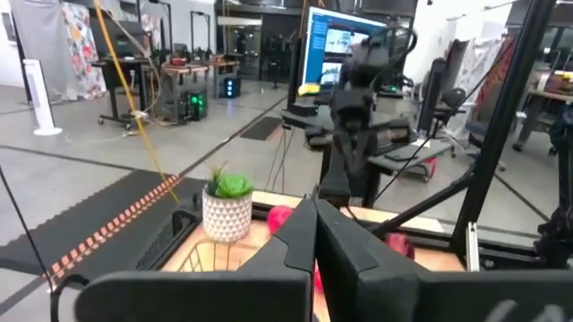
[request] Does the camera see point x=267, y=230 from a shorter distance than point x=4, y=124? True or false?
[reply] True
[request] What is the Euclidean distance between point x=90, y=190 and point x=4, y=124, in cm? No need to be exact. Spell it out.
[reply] Two hundred fifty-six centimetres
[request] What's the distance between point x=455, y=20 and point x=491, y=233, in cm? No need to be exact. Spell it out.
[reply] Four hundred twenty centimetres
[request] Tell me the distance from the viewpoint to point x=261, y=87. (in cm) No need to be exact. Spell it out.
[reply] Six hundred twenty-six centimetres
